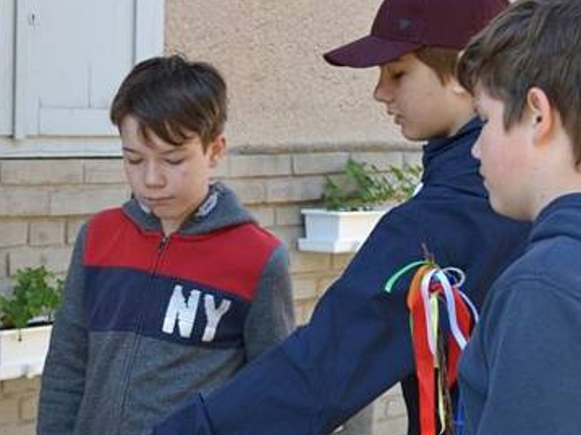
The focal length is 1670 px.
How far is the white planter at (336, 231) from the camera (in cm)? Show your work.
Endpoints: (301, 214), (383, 216)
Physical span ~ 30.8 cm
Span in pixels = sqrt((383 - 301)**2 + (216 - 214)**2) = 82 px
Depth = focal length * physical span / span in pixels = 1670 * 30.8 / 82 = 627.3 cm
